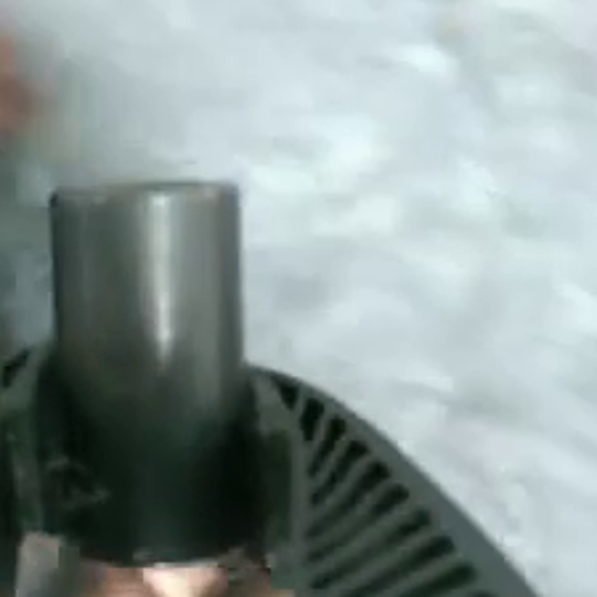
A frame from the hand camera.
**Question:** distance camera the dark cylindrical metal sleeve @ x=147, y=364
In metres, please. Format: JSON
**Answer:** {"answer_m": 0.117}

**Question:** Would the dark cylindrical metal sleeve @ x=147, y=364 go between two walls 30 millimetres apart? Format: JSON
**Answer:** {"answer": true}

